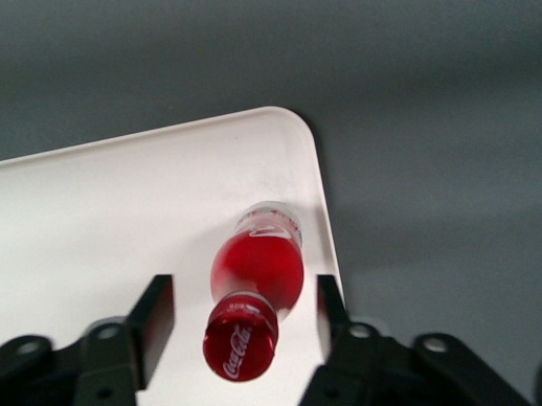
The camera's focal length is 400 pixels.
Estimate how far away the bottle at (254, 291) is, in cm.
20.2
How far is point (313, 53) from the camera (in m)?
0.323
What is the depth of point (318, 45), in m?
0.323
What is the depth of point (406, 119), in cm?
32.2
